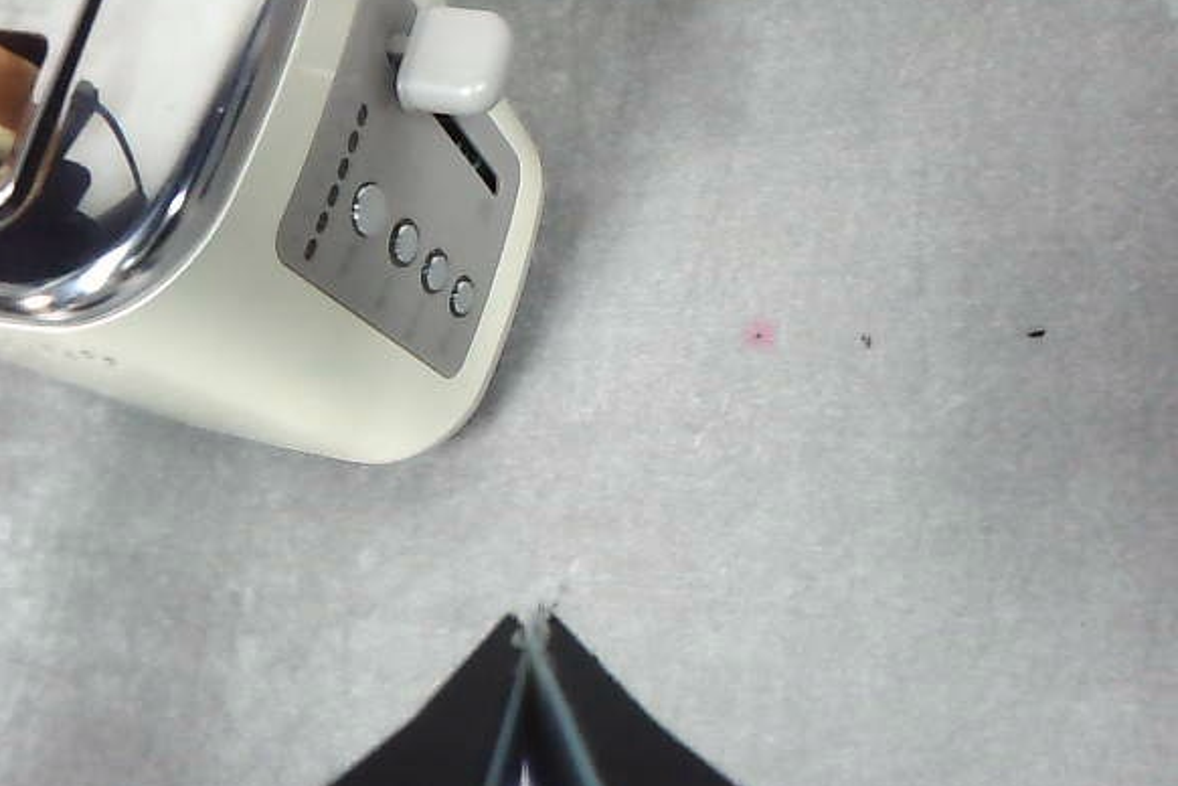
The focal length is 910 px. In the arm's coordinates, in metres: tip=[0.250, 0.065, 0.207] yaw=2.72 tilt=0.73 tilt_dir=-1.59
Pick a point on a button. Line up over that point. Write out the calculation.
Button: at (369, 211)
Where the gripper would land: (731, 686)
Offset right in the picture ≈ -0.075 m
Offset up in the picture ≈ 0.122 m
Picture right, in the arm's axes = (cos(yaw), sin(yaw)) = (cos(2.72), sin(2.72)) = (-0.912, 0.409)
Picture up, in the arm's axes = (-sin(yaw), cos(yaw)) = (-0.409, -0.912)
Move = offset right × picture right + offset up × picture up = -0.075 × (-0.912, 0.409) + 0.122 × (-0.409, -0.912) = (0.019, -0.142) m
New position = tip + move = (0.250, 0.065) + (0.019, -0.142) = (0.269, -0.077) m
Length of the move = √(0.019² + (-0.142)²) = 0.143 m
Lined up to begin with (within 0.02 m)? 0.143 ≥ 0.02, so no
